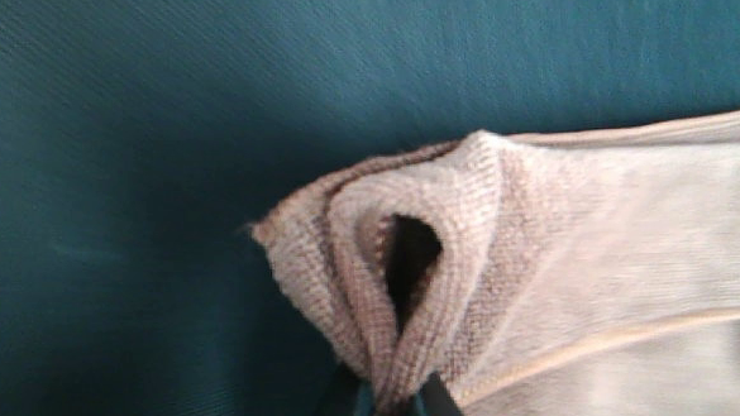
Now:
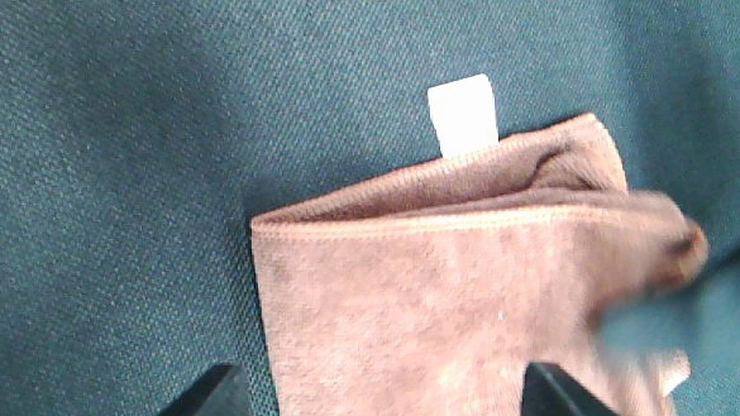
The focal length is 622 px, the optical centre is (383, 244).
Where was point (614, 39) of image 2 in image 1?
out of view
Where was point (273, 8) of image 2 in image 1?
out of view
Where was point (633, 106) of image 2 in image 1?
out of view
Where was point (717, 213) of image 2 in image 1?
out of view
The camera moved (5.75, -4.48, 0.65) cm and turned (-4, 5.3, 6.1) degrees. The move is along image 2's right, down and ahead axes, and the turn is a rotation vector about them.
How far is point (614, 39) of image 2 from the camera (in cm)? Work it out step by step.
In image 1: out of view, so can't triangulate
Depth by eye ≈ 27.3 cm
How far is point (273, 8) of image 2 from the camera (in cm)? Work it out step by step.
In image 1: out of view, so can't triangulate
Depth by eye ≈ 21.2 cm
